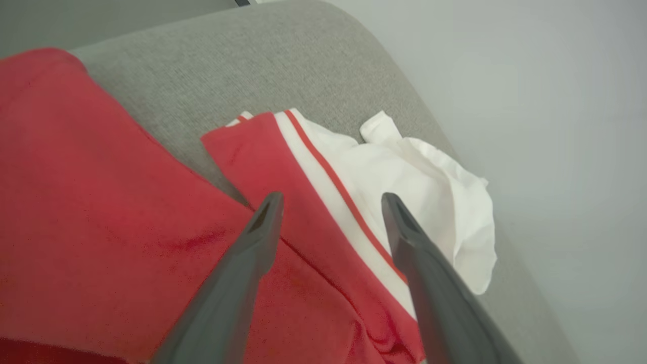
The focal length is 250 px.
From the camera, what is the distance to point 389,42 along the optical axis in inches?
15.38

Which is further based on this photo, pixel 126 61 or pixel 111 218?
pixel 126 61

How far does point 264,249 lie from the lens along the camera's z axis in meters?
0.081

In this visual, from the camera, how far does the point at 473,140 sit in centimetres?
40.4

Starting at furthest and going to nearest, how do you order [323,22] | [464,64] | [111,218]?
[464,64] > [323,22] > [111,218]

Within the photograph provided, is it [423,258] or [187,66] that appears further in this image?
[187,66]

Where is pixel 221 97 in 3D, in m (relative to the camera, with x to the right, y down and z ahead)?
(-0.062, -0.057, 0.147)

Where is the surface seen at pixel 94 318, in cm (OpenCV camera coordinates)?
(-9.1, 5.1, 9.2)

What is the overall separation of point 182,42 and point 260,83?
0.051m

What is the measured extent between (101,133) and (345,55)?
0.190 meters

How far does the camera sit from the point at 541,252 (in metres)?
0.444

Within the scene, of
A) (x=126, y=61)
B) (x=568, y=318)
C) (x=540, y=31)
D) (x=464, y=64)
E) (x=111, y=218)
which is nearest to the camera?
(x=111, y=218)

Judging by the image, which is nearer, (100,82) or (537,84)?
(100,82)

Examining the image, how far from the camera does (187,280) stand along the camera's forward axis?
11.2 cm

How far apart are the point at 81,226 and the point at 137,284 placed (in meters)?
0.034

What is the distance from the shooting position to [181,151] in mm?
129

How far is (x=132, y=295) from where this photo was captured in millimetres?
101

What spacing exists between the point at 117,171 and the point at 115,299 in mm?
56

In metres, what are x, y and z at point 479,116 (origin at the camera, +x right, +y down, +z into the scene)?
(0.243, -0.118, 0.377)

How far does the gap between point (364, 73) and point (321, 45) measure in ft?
0.150

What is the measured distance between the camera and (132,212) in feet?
0.354

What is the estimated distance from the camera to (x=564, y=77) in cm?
29.2

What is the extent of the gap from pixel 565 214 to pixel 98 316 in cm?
56.3
